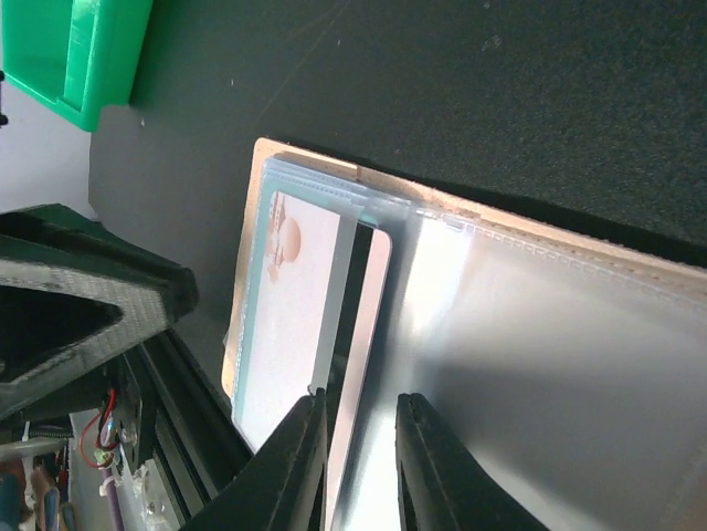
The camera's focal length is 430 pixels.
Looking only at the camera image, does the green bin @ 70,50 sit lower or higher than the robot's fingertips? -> In the camera image, the green bin @ 70,50 appears higher than the robot's fingertips.
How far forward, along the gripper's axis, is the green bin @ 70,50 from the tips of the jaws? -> Looks like 0.239 metres.
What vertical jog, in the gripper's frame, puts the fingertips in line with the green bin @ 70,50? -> You'd move 0.077 metres up.
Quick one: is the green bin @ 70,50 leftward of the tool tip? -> yes
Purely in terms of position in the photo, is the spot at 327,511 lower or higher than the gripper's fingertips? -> In the photo, the spot at 327,511 appears lower than the gripper's fingertips.
